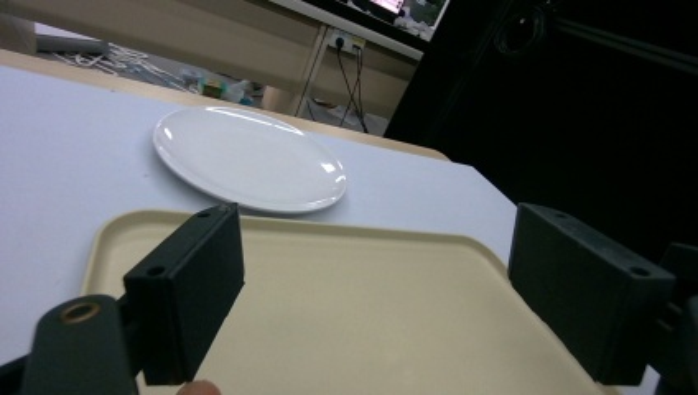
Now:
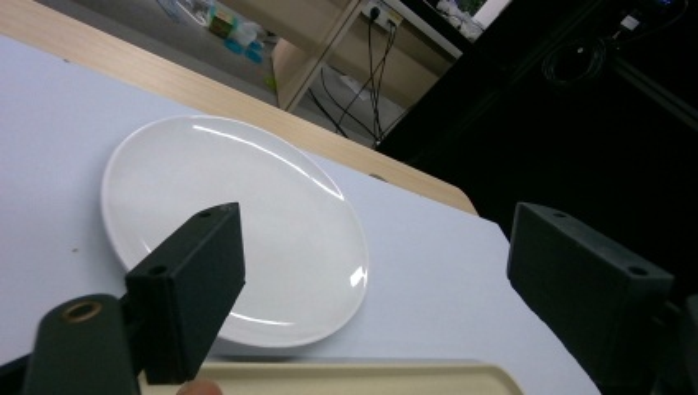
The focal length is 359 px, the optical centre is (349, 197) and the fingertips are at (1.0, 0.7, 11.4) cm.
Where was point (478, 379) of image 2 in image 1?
[453, 247]
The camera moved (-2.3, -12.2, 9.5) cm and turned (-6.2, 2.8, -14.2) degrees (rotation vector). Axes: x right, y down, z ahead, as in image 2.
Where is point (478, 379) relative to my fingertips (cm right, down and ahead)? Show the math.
In image 1: (453, 247)
Lens distortion: small
Corrected for the turn = (453, 247) rotated by (6.2, -2.8, 14.2) degrees = (423, 229)
Disparity in y = 229 - 379 = -150 px
Pixels from centre = 229 - 197 = 32 px
Depth = (focal length * move down - pixels from centre * move ahead) / disparity = (359 * (-12.2) - 32 * 9.5) / (-150) = (-4379.8 - 304) / (-150) = -4683.8 / (-150) = 31.2 cm
Right of the camera = (x - centre x) * depth / focal length = (478 - 349) * 31.2 / 359 = 11.2 cm
Down from the camera = (y - centre y) * depth / focal length = (379 - 197) * 31.2 / 359 = 15.8 cm
Offset = (right, down, depth) - fingertips = (11.2, 15.8, 31.2) - (1.0, 0.7, 11.4) = (10.2, 15.1, 19.8) cm
Would closing now pinch that exact spot? no
